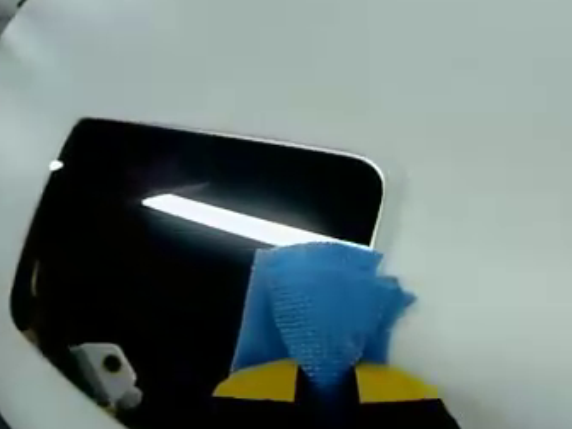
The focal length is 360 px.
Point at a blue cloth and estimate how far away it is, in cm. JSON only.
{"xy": [324, 312], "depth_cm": 10.4}
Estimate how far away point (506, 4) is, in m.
0.166
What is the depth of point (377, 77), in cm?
17.0
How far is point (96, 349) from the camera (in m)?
0.155
